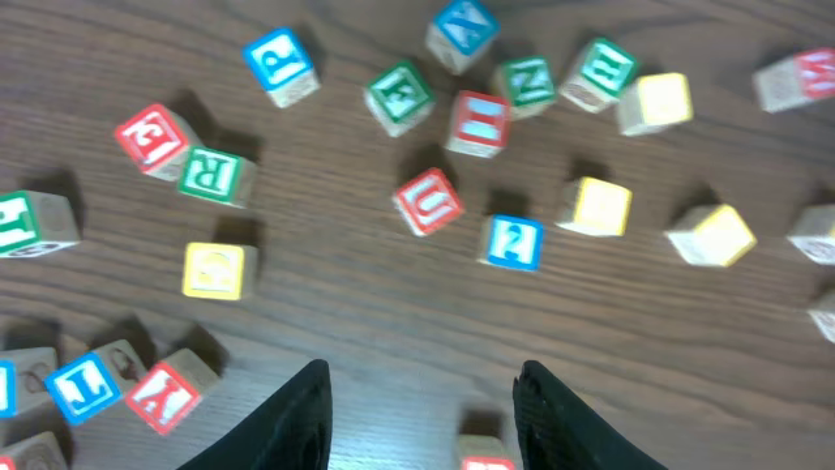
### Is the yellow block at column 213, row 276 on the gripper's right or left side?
Left.

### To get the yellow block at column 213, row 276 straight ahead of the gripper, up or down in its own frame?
Down.

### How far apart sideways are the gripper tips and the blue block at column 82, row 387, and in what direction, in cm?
18.3 centimetres to the left.

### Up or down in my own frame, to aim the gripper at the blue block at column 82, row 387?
Down.

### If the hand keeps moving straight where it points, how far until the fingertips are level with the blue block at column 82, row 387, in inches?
Around 3.8 inches.

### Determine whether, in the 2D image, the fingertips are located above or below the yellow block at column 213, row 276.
Below.

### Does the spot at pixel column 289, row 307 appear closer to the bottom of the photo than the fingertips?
No.

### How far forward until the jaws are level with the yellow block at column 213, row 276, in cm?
Around 13.1 centimetres.

